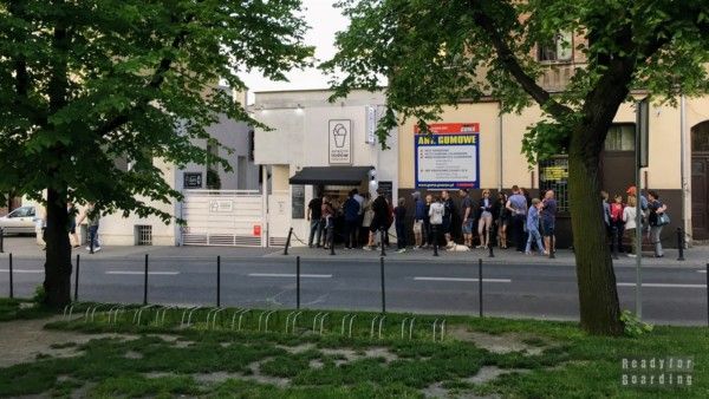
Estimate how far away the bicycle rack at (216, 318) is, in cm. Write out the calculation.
Edges: (218, 307), (211, 329)
Real span ~ 33.1 cm
Span in pixels = sqrt((218 - 211)**2 + (329 - 307)**2) = 23 px
Focal length ~ 650 px
Distance from the camera = focal length * real span / span in pixels = 650 * 33.1 / 23 = 935.4 cm
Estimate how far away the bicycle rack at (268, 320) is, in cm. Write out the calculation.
Edges: (272, 310), (264, 330)
Real span ~ 31.1 cm
Span in pixels = sqrt((272 - 264)**2 + (330 - 310)**2) = 22 px
Distance from the camera = focal length * real span / span in pixels = 650 * 31.1 / 22 = 918.9 cm
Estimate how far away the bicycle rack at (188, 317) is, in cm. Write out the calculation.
Edges: (193, 306), (183, 326)
Real span ~ 33.9 cm
Span in pixels = sqrt((193 - 183)**2 + (326 - 306)**2) = 22 px
Distance from the camera = focal length * real span / span in pixels = 650 * 33.9 / 22 = 1001.6 cm
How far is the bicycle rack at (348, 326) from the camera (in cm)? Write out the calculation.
Edges: (350, 313), (344, 335)
Real span ~ 33.4 cm
Span in pixels = sqrt((350 - 344)**2 + (335 - 313)**2) = 23 px
Distance from the camera = focal length * real span / span in pixels = 650 * 33.4 / 23 = 943.9 cm
